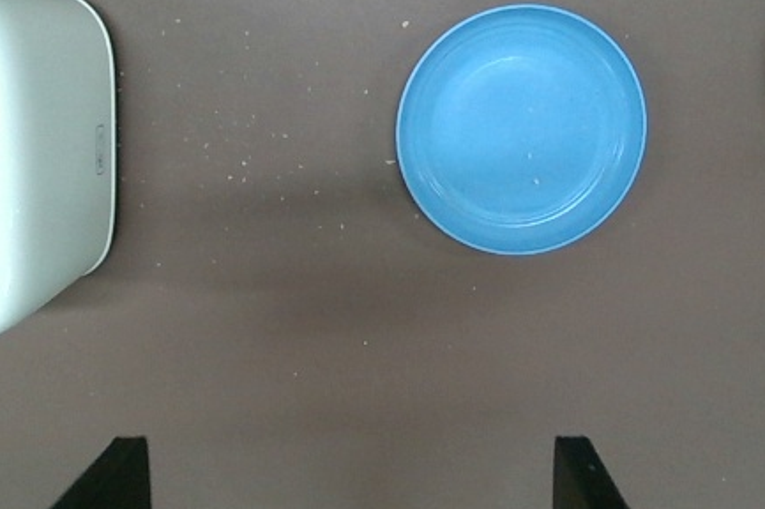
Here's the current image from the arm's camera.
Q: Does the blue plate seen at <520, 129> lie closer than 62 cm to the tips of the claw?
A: yes
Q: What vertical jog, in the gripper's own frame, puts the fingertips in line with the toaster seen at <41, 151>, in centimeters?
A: 6.4 cm up
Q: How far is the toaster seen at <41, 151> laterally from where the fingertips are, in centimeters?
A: 21.2 cm to the left
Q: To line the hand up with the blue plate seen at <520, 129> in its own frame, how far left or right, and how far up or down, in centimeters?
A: 10.9 cm to the right / 7.7 cm up
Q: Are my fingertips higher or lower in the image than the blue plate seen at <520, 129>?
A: lower
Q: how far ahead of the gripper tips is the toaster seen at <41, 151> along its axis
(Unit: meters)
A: about 0.265 m
